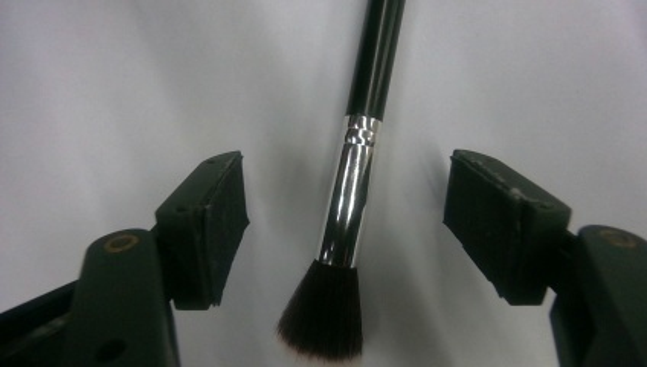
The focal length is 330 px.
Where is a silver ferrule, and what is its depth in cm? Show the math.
Location: (348, 198)
Endpoints: (335, 264), (366, 116)
Size in pixels = √((366 - 335)² + (264 - 116)²) = 151 px
Actual size ≈ 4.7 cm
Depth = focal length · actual size / size in pixels = 330 · 4.7 / 151 = 10.3 cm
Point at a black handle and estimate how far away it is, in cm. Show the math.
Location: (376, 55)
Endpoints: (359, 54), (393, 60)
Size in pixels = √((393 - 359)² + (60 - 54)²) = 35 px
Actual size ≈ 1.1 cm
Depth = focal length · actual size / size in pixels = 330 · 1.1 / 35 = 10.4 cm
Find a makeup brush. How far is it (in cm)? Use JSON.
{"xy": [319, 324], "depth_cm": 9.8}
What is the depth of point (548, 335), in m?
0.109
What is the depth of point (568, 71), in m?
0.109
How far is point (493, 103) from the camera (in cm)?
11.1
